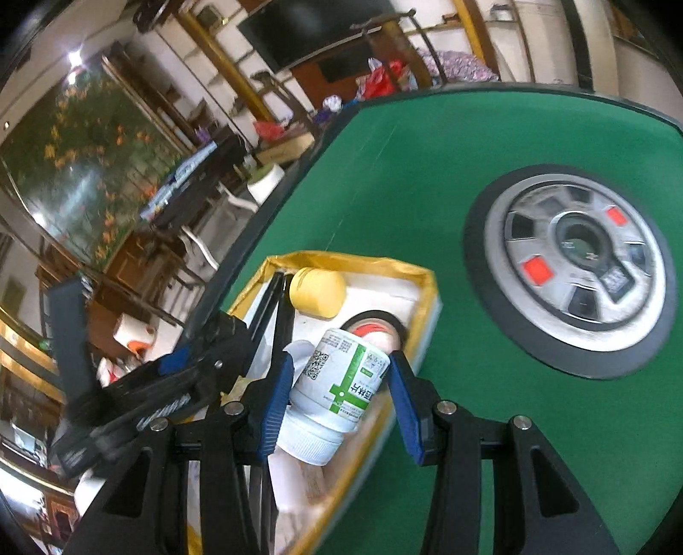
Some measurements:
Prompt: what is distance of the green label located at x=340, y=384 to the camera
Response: 93mm.

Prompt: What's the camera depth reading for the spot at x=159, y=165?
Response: 2251mm.

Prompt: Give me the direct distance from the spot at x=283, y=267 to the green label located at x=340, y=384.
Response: 200mm.

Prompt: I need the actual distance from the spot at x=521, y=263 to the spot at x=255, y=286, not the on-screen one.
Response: 259mm.

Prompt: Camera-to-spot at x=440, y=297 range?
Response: 200mm.

